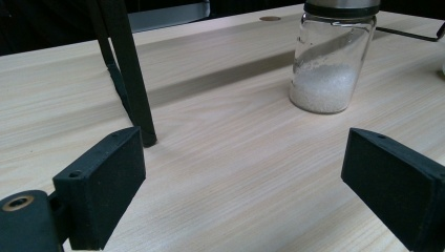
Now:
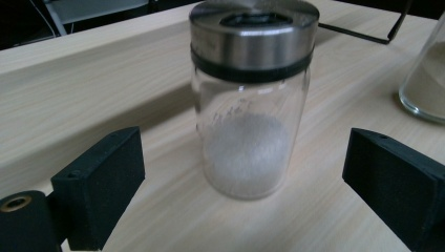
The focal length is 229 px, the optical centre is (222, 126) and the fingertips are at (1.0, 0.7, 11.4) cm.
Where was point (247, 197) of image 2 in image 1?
[322, 112]
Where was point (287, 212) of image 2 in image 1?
[350, 121]
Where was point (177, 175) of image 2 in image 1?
[271, 100]
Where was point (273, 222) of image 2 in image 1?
[340, 124]
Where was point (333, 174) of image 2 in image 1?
[384, 108]
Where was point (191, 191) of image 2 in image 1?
[282, 108]
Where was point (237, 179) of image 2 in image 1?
[317, 95]
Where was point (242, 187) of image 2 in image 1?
[320, 102]
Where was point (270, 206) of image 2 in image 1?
[338, 118]
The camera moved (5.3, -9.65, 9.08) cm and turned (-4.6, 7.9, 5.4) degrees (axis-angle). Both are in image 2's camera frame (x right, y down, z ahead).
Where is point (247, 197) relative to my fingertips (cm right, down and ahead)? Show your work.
In image 1: (322, 112)
Lens distortion: small
With the camera's turn undone = (322, 112) rotated by (4.6, -7.9, -5.4) degrees = (285, 87)
Disparity in y = 87 - 197 = -110 px
Pixels from centre = 87 - 126 = -39 px
Depth = (focal length · move down - pixels from centre · move ahead) / disparity = (229 · (-9.65) - (-39) · 9.08) / (-110) = (-2209.85 - (-354.12)) / (-110) = -1855.73 / (-110) = 16.9 cm
Right of the camera = (x - centre x) · depth / focal length = (247 - 222) · 16.9 / 229 = 1.8 cm
Down from the camera = (y - centre y) · depth / focal length = (197 - 126) · 16.9 / 229 = 5.2 cm
Offset = (right, down, depth) - fingertips = (1.8, 5.2, 16.9) - (1.0, 0.7, 11.4) = (0.8, 4.5, 5.5) cm
Would the fingertips close on that exact spot? no
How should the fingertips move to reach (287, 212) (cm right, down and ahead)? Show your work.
In image 1: (350, 121)
Lens distortion: small
With the camera's turn undone = (350, 121) rotated by (4.6, -7.9, -5.4) degrees = (310, 93)
Disparity in y = 93 - 212 = -119 px
Pixels from centre = 93 - 126 = -33 px
Depth = (focal length · move down - pixels from centre · move ahead) / disparity = (229 · (-9.65) - (-33) · 9.08) / (-119) = (-2209.85 - (-299.64)) / (-119) = -1910.21 / (-119) = 16.1 cm
Right of the camera = (x - centre x) · depth / focal length = (287 - 222) · 16.1 / 229 = 4.6 cm
Down from the camera = (y - centre y) · depth / focal length = (212 - 126) · 16.1 / 229 = 6.0 cm
Offset = (right, down, depth) - fingertips = (4.6, 6.0, 16.1) - (1.0, 0.7, 11.4) = (3.6, 5.3, 4.7) cm
Would the fingertips close on that exact spot? no
